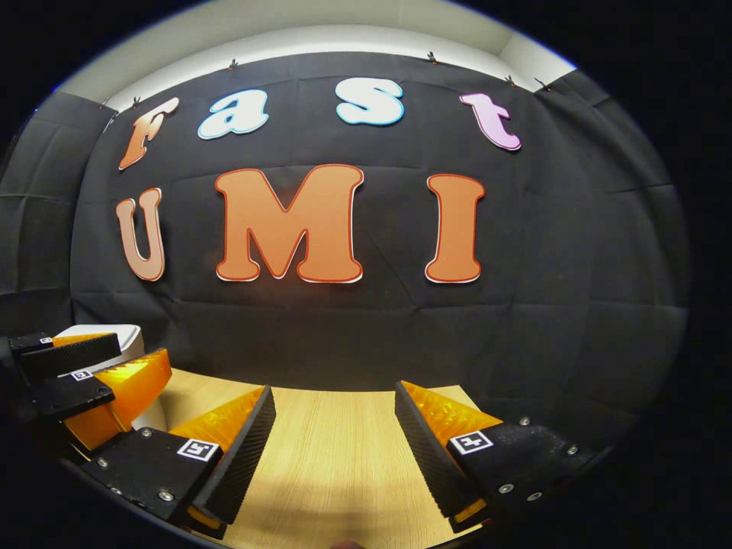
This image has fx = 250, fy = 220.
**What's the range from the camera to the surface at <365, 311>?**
The camera is 55.9 centimetres from the surface at <365, 311>.

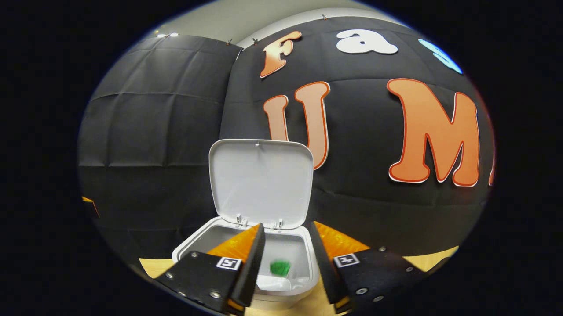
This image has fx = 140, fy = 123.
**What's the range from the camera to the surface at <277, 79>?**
The camera is 51.3 centimetres from the surface at <277, 79>.

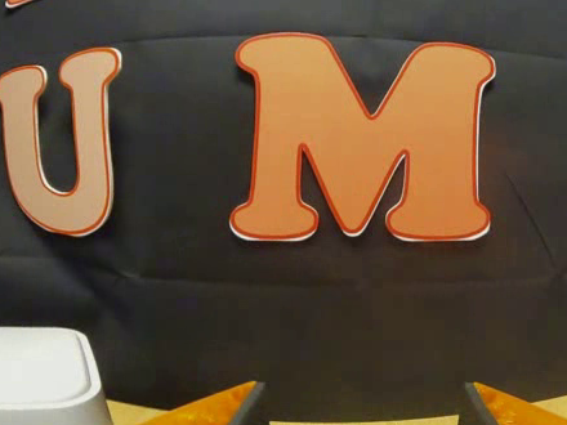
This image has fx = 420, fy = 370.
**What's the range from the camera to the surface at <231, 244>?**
The camera is 58.6 centimetres from the surface at <231, 244>.

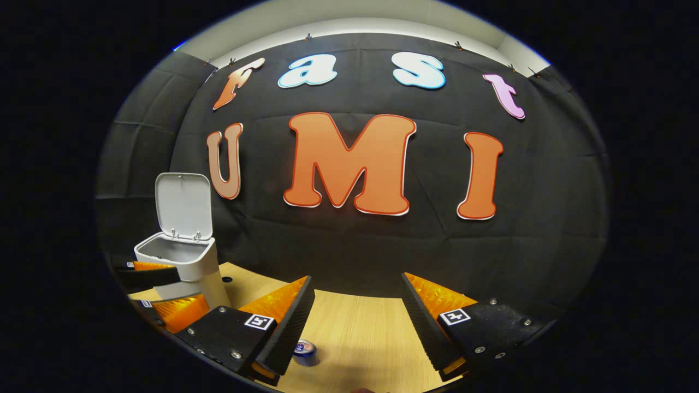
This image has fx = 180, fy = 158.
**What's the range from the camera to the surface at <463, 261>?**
The camera is 43.7 centimetres from the surface at <463, 261>.

